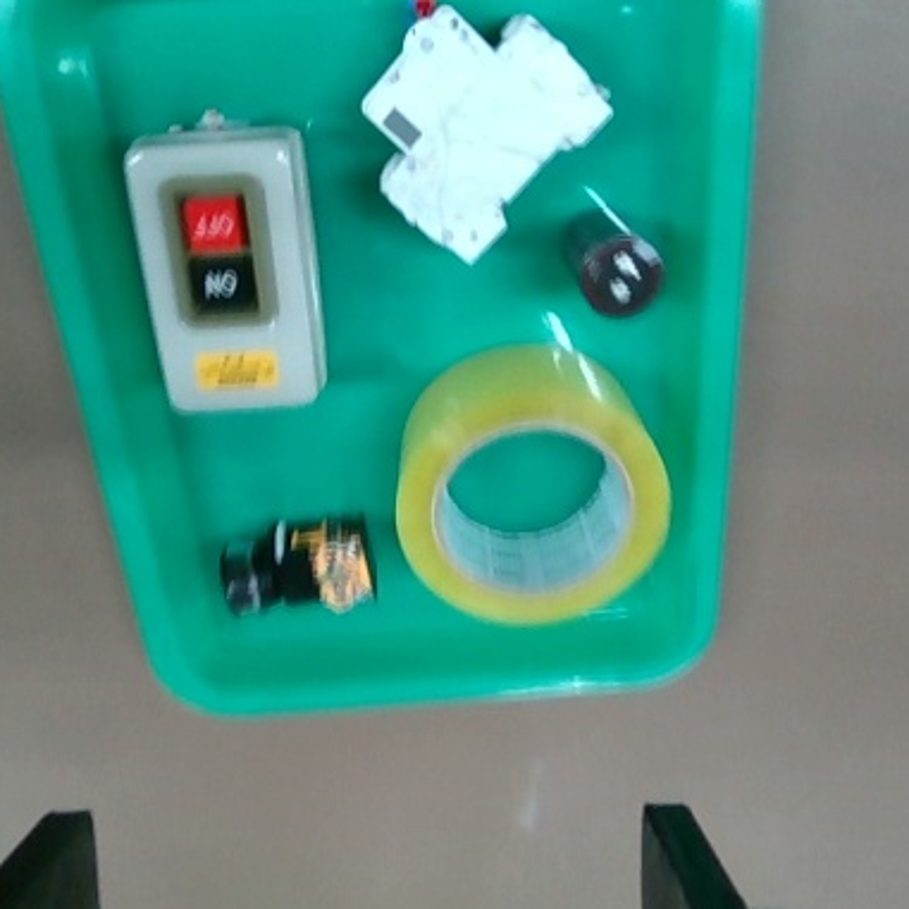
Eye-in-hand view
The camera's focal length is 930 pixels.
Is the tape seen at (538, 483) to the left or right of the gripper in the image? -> right
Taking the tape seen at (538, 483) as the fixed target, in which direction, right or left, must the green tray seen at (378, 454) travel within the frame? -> right
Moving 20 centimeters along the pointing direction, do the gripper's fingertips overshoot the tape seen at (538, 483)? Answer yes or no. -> no
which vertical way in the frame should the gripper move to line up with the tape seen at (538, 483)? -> up
